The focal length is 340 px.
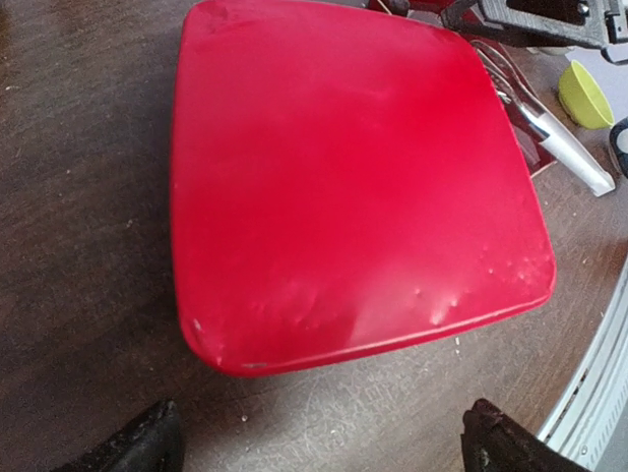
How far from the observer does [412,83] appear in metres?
0.154

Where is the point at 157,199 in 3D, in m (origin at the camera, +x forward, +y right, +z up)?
(0.167, -0.083, 0.019)

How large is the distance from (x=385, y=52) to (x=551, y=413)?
0.307m

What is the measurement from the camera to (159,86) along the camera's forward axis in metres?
0.186

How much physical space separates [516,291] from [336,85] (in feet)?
0.406

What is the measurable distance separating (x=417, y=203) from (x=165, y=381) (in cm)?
14.0

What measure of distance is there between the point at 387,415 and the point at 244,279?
0.423ft

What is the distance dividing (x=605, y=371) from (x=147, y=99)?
0.493 metres

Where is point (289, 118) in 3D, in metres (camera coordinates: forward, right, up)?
(0.129, -0.010, 0.046)

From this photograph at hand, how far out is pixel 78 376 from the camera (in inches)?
5.05

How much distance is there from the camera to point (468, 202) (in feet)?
0.468

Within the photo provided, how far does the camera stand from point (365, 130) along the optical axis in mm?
137

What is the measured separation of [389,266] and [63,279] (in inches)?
6.07

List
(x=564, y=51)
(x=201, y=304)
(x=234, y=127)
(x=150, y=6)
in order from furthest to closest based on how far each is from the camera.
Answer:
(x=564, y=51) → (x=150, y=6) → (x=234, y=127) → (x=201, y=304)

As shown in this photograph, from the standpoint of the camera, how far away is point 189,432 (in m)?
0.139

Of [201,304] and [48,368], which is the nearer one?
[201,304]

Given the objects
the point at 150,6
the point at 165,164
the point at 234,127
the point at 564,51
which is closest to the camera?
the point at 234,127

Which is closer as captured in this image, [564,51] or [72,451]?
[72,451]

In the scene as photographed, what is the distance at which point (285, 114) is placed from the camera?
12.9cm

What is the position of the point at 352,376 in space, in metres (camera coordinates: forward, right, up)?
(0.175, 0.021, -0.077)

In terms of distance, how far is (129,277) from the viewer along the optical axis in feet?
0.497

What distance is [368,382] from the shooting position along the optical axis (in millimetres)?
177

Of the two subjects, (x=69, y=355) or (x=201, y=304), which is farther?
(x=69, y=355)
